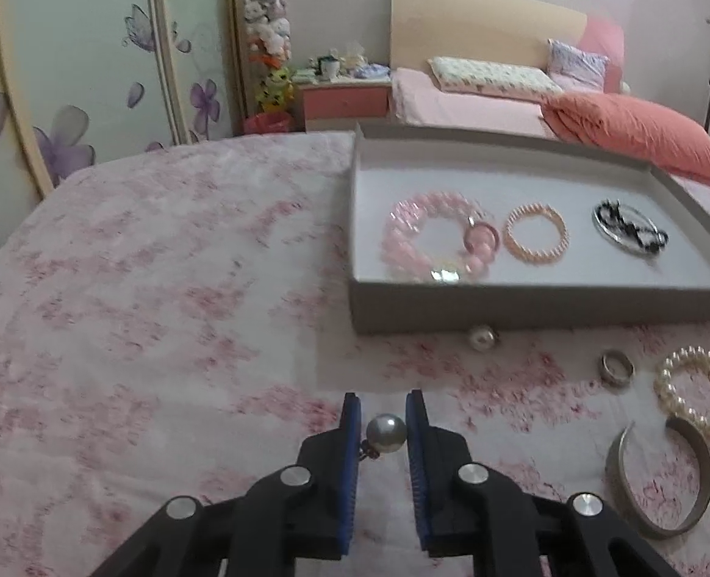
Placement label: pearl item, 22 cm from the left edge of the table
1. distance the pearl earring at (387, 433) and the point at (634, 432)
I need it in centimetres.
Approximately 13 cm
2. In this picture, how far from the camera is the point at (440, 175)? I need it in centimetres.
Approximately 30 cm
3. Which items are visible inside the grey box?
Pink beaded bracelet, smaller beaded bracelet, silver-and-black bracelet
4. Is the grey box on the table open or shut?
The grey box is open.
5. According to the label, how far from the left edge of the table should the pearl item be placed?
22 cm
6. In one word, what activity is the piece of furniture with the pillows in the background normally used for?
Sleeping
